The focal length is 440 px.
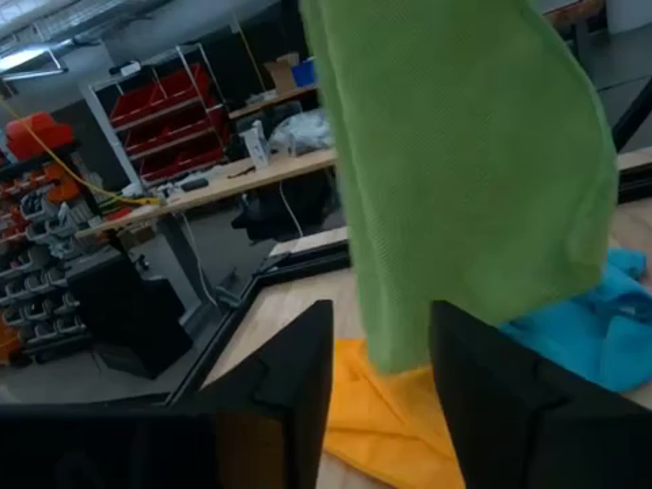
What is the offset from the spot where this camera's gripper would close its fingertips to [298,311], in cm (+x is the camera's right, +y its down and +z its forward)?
(-5.7, 8.0, 55.0)

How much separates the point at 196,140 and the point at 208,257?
1878mm

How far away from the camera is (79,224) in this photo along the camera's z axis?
2.617 metres

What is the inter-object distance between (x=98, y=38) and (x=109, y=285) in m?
3.711

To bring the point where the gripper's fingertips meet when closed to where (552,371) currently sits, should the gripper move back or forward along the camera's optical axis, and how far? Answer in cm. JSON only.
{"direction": "back", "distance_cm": 4.2}

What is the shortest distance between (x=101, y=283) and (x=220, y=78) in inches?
121.13

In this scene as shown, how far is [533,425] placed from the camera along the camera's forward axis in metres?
0.061

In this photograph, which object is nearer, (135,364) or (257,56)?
(135,364)

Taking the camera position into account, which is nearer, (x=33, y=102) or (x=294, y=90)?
(x=294, y=90)

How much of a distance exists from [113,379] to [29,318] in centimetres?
87.8

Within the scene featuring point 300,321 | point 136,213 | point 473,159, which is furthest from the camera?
point 136,213

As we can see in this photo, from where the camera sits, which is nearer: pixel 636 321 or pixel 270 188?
pixel 636 321

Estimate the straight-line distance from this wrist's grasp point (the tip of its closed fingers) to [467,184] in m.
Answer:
0.072

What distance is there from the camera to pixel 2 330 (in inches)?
123.94

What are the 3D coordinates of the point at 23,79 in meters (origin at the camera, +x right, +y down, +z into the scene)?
(-3.271, -1.790, 4.921)

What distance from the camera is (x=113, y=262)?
2.349 meters

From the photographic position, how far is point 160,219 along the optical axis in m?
2.634

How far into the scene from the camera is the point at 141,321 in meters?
2.408

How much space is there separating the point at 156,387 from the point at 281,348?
8.241ft

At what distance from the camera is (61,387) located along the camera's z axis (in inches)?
105.91

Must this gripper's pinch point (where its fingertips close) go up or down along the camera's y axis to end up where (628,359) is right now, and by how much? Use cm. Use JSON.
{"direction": "down", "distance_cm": 7.0}

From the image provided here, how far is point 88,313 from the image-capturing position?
234.6 centimetres

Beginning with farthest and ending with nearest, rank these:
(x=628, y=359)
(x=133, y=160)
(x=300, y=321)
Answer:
(x=133, y=160) > (x=628, y=359) > (x=300, y=321)

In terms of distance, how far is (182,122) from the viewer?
4.759 metres

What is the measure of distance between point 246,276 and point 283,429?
3033 millimetres

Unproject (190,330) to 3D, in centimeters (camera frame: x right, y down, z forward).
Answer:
(-80.8, 51.8, 267.9)

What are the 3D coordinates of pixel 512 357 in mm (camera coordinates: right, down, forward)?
(32, 19, 72)
